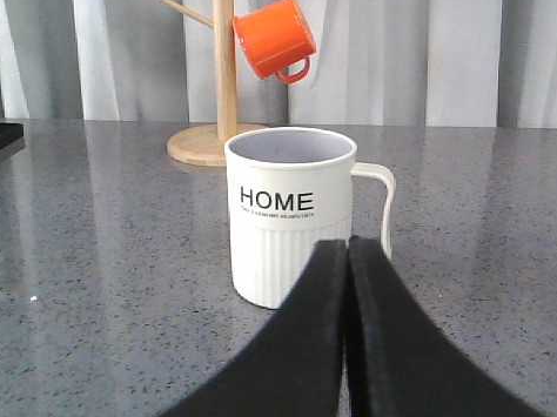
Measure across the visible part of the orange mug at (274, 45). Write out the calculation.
Actual size ≈ 7.1 cm
Edges: (246, 57), (309, 31)
Size in pixels = √((309 − 246)² + (57 − 31)²) = 68 px
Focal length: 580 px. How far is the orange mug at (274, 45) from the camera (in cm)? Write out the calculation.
Depth = focal length × actual size / size in pixels = 580 × 7.1 / 68 = 60.6 cm
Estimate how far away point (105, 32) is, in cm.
72.8
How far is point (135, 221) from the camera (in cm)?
47.3
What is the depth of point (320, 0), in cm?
72.1
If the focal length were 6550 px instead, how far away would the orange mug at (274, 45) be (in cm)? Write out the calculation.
Depth = focal length × actual size / size in pixels = 6550 × 7.1 / 68 = 683.9 cm
